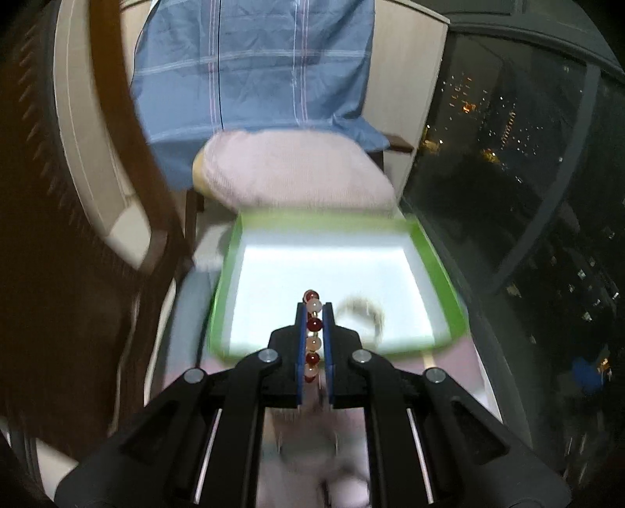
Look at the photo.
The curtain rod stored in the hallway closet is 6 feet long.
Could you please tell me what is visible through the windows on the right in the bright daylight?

It is actually dark outside, with city lights visible through the windows.

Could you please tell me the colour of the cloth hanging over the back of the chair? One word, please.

Blue

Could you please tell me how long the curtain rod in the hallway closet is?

The curtain rod is 6 feet long.

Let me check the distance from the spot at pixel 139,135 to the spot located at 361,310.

roughly 31.7 cm

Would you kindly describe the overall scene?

A gripper is holding a beaded bracelet above a shallow tray that also has a pale ring-shaped item in it. Behind the tray is a chair with a cloth over its back, and a dark wooden chair stands on the left. Large windows on the right look out on city lights at night.

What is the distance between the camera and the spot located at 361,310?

roughly 27.5 cm

